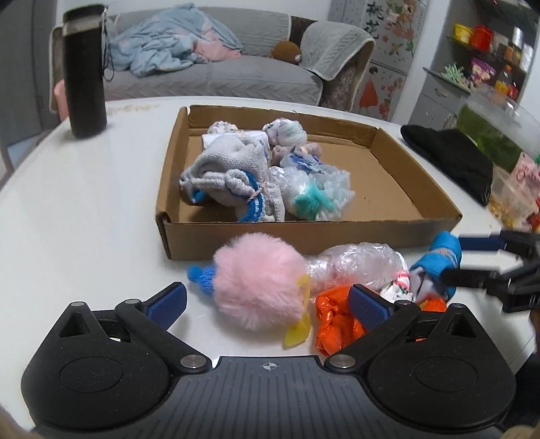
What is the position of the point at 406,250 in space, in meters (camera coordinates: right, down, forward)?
(0.155, 0.023, 0.255)

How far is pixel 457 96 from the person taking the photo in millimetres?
1010

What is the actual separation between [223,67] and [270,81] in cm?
26.0

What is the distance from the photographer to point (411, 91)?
136.2 centimetres

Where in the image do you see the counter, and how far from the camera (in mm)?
(84,203), 224 mm

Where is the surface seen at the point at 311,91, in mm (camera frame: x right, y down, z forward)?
(220, -709, 1146)

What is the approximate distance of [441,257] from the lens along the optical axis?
19.3 cm

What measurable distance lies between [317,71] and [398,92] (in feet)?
2.630

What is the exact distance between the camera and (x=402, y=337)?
0.074 m

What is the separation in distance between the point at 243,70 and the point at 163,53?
412 millimetres

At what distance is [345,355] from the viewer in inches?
2.43

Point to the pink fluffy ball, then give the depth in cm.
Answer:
(259, 286), 13.5 cm

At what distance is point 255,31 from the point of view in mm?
1289

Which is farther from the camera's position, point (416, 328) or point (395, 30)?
point (395, 30)

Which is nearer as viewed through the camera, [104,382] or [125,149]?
[104,382]

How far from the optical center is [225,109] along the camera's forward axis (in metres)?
0.332

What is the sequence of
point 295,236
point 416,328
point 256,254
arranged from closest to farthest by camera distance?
point 416,328
point 256,254
point 295,236

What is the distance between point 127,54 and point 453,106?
1830 mm

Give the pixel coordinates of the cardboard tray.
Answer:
(176,158)

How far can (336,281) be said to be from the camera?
0.560 ft
